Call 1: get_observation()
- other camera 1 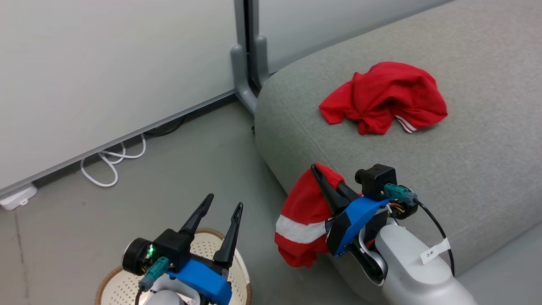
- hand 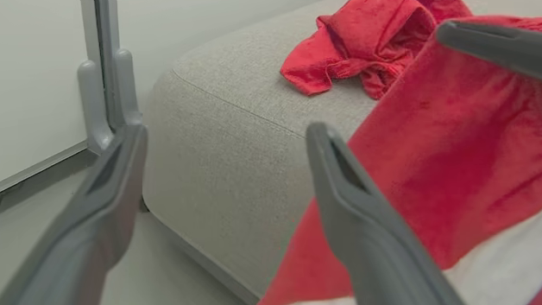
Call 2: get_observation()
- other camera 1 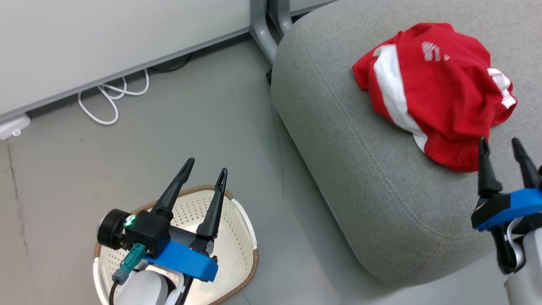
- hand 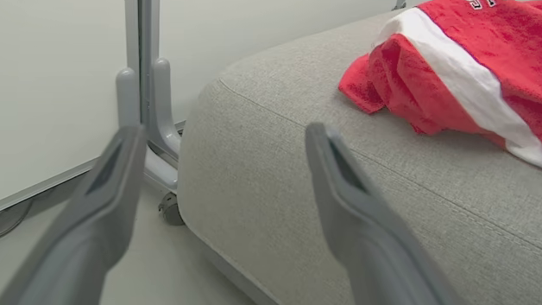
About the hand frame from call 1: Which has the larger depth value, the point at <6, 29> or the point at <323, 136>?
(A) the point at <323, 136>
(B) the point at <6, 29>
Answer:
(B) the point at <6, 29>
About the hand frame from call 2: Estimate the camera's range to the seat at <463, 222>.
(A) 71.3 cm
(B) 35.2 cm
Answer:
(B) 35.2 cm
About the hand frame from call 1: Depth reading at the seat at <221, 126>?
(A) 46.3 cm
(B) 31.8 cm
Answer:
(A) 46.3 cm
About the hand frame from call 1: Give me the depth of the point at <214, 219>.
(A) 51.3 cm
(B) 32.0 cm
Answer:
(A) 51.3 cm
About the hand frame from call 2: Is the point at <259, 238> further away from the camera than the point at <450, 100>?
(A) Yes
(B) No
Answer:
(A) Yes
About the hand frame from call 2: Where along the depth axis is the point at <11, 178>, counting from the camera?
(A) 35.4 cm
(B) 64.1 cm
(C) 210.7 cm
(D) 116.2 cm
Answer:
(B) 64.1 cm
